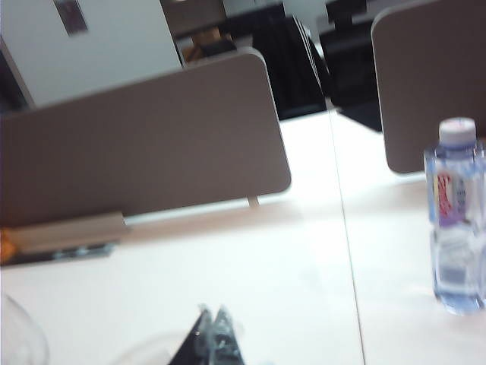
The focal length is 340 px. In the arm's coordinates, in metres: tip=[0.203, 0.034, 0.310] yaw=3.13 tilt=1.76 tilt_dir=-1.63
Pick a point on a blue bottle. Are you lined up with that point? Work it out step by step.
Blue bottle: at (454, 171)
Where the gripper would land, going straight down: below the image
Gap right in the image ≈ 0.191 m
Gap up in the image ≈ 0.252 m
Image right, in the arm's axes = (cos(yaw), sin(yaw)) = (cos(3.13), sin(3.13)) = (-1.000, 0.012)
Image up, in the arm's axes = (-sin(yaw), cos(yaw)) = (-0.012, -1.000)
Move = gap right × image right + gap up × image up = 0.191 × (-1.000, 0.012) + 0.252 × (-0.012, -1.000) = (-0.194, -0.250) m
Target = tip + move = (0.203, 0.034) + (-0.194, -0.250) = (0.009, -0.216) m
Length of the move = √((-0.194)² + (-0.250)²) = 0.316 m
Lined up (within 0.02 m)? 0.316 ≥ 0.02, so no
